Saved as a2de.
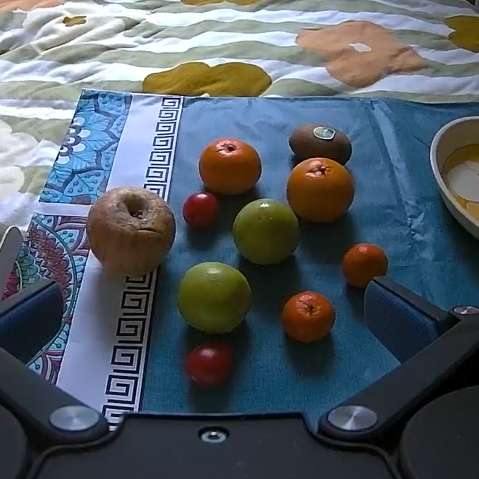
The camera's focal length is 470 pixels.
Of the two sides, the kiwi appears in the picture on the right.
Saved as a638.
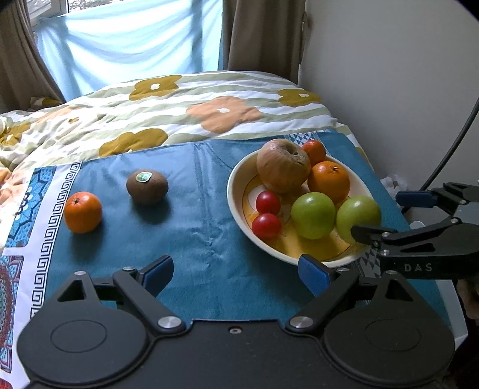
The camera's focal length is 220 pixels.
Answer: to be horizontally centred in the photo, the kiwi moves right.
